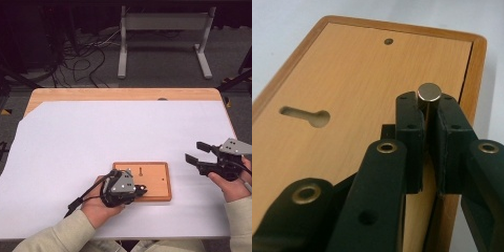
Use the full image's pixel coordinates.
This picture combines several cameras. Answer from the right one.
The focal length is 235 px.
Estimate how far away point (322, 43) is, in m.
0.158
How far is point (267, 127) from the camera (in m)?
0.124
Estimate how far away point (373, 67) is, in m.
0.142
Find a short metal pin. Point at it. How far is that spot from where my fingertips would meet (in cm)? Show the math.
Where the fingertips would meet: at (418, 112), depth ≈ 10.8 cm
Short metal pin: at (429, 93), depth ≈ 9.3 cm
Forward = object depth - fingertip depth = 9.3 - 10.8 = -1.5 cm
Right of the fingertips ≈ 0.4 cm
Down from the fingertips ≈ -0.7 cm
Straight-line distance = sqrt(forward^2 + right^2 + down^2) = sqrt((-1.5)^2 + 0.4^2 + (-0.7)^2) = 1.7 cm
